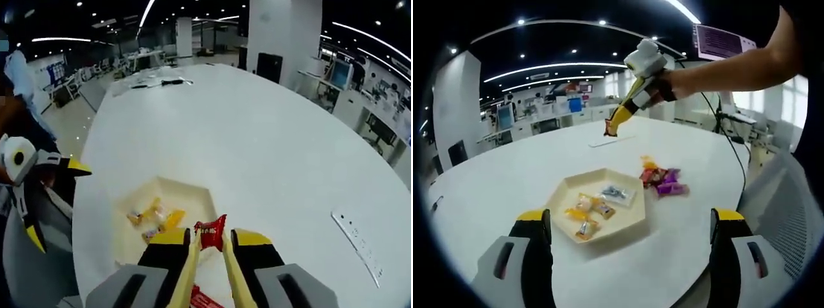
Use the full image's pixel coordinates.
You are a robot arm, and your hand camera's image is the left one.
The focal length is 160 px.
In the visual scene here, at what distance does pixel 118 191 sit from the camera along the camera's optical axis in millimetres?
331

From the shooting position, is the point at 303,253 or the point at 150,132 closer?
the point at 303,253

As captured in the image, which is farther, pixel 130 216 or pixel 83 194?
pixel 83 194

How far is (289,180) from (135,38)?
6.624 meters

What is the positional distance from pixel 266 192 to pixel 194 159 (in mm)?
200

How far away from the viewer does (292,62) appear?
1.978 metres

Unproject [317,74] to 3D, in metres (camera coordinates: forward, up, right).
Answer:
(1.687, 1.215, 1.650)

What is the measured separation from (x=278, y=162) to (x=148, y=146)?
37.8cm

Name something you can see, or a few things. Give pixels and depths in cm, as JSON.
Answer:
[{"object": "tray", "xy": [193, 193], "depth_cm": 31.1}]

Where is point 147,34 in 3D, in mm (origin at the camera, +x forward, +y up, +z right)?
(4361, 4518, -2245)

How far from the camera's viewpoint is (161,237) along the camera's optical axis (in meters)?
0.086

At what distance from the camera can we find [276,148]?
43.9cm

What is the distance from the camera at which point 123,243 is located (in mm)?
232

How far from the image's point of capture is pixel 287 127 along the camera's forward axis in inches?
20.97

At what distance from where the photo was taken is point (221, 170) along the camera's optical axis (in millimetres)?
380

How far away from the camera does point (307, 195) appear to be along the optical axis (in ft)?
1.015

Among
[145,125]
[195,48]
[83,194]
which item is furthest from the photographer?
[195,48]

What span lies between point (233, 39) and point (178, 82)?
5.532 m
